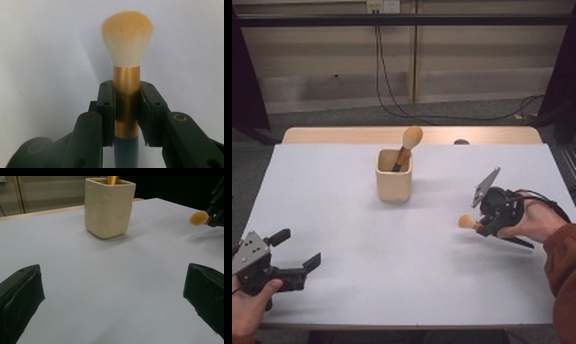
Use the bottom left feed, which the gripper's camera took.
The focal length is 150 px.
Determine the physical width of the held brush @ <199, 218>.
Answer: 1 inch.
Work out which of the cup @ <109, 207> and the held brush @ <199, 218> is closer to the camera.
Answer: The cup.
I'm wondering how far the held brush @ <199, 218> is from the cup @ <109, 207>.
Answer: 8 inches.
